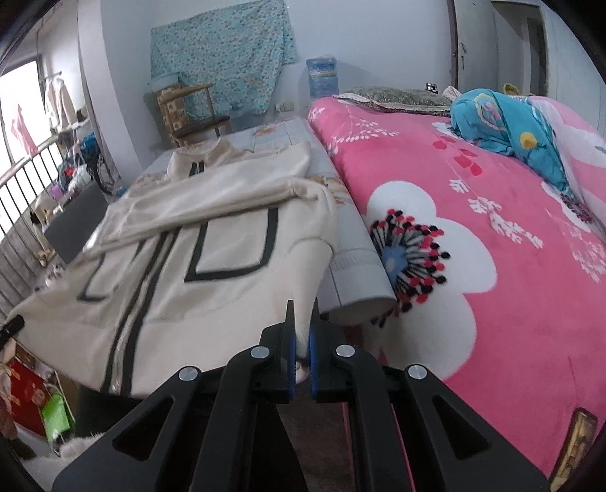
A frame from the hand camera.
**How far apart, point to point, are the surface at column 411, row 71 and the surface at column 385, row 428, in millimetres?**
About 2586 mm

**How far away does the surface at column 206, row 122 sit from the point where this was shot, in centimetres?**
About 139.8 cm

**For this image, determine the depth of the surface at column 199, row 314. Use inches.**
About 8.7 in

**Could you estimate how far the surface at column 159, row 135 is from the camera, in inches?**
About 68.4 in

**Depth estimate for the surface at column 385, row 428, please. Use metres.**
About 0.045 m

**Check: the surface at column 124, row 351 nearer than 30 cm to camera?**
Yes

